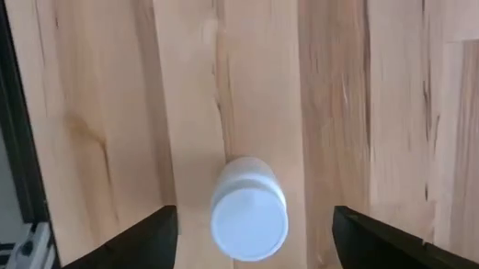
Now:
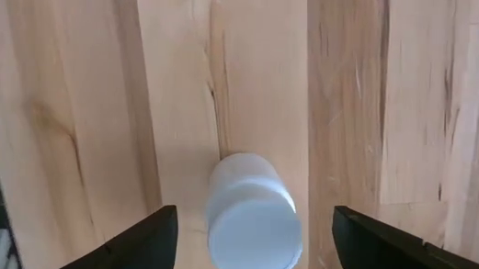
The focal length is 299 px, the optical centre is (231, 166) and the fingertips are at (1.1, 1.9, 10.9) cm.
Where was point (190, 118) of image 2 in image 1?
[200, 128]
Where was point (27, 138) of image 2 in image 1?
[66, 145]
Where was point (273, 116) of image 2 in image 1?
[271, 125]
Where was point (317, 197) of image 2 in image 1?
[312, 198]
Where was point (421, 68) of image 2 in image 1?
[401, 81]
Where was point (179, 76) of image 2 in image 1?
[191, 93]
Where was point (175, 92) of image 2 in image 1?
[187, 106]
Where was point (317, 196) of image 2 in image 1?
[312, 196]
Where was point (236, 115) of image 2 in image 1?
[239, 125]
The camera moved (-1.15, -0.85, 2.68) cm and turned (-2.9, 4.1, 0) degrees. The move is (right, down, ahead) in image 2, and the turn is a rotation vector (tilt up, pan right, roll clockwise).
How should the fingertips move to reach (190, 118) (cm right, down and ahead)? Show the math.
Same point in image 1: (200, 128)
Lens distortion: small
Corrected for the turn = (200, 128) rotated by (2.9, -4.1, 0) degrees = (178, 112)
Shift in x = 178 − 190 = -12 px
Pixels from centre = 178 − 231 = -53 px
Depth = (focal length × move right − pixels from centre × move ahead) ÷ shift = (299 × (-1.15) − (-53) × 2.68) ÷ (-12) = (-343.85 − (-142.04)) ÷ (-12) = -201.81 ÷ (-12) = 16.8 cm
Right of the camera = (x − centre x) × depth ÷ focal length = (190 − 231) × 16.8 ÷ 299 = -2.3 cm
Down from the camera = (y − centre y) × depth ÷ focal length = (118 − 166) × 16.8 ÷ 299 = -2.7 cm
From the fingertips = (right, down, depth) − fingertips = (-2.3, -2.7, 16.8) − (1.1, 1.9, 10.9) = (-3.4, -4.6, 5.9) cm
Between the fingers? no
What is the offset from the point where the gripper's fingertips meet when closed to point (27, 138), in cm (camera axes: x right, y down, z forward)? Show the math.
Same point in image 1: (66, 145)
Lens distortion: small, but the shift is too small to rely on once the turn is undone
Depth ≈ 17.5 cm
Right of the camera ≈ -12.1 cm
Down from the camera ≈ -1.7 cm
From the fingertips = (right, down, depth) − fingertips = (-12.1, -1.7, 17.5) − (1.1, 1.9, 10.9) = (-13.2, -3.6, 6.6) cm
Between the fingers? no
